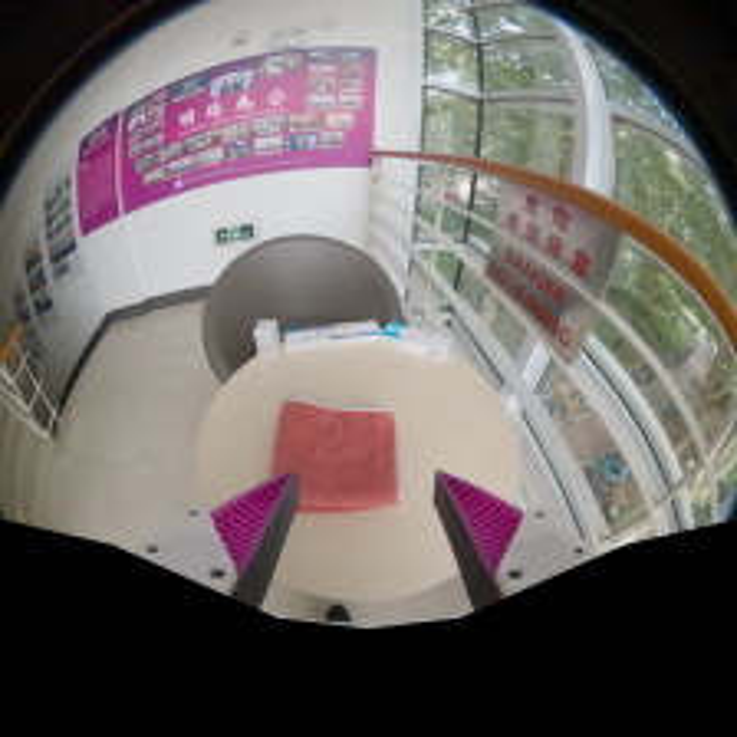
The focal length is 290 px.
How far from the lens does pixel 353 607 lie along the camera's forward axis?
801 millimetres

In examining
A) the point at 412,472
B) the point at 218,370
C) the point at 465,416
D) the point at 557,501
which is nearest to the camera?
the point at 412,472

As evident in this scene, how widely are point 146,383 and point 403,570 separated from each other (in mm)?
1991

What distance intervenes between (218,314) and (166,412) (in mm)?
854

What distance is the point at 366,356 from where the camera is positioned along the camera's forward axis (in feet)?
2.096

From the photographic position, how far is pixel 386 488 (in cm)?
37.6

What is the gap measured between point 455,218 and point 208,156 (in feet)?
7.459

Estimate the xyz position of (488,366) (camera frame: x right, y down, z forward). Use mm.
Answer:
(1075, -6, 2439)

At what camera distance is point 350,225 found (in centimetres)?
216.6

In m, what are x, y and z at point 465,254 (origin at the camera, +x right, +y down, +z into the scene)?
(0.334, -0.389, 0.905)

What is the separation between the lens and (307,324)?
1.240 meters

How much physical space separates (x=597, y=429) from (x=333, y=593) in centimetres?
182.7

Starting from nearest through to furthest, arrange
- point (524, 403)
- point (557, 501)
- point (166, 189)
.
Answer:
1. point (524, 403)
2. point (557, 501)
3. point (166, 189)

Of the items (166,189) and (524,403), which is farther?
(166,189)

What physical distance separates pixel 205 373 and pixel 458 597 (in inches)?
72.65

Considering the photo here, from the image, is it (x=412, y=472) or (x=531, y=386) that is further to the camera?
(x=531, y=386)

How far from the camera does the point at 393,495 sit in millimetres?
369

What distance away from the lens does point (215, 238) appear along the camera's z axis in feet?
6.482

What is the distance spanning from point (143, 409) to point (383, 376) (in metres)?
1.657

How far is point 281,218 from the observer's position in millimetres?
2017

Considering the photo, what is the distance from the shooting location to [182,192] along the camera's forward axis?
5.236 feet

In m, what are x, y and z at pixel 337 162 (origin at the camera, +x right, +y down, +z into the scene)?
(-0.242, -1.560, 1.780)

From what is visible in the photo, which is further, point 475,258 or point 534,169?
point 475,258
